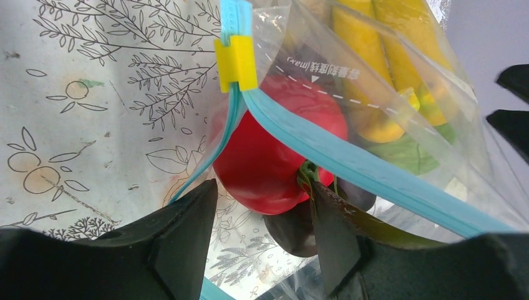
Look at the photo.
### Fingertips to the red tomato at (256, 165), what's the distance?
1.4 centimetres.

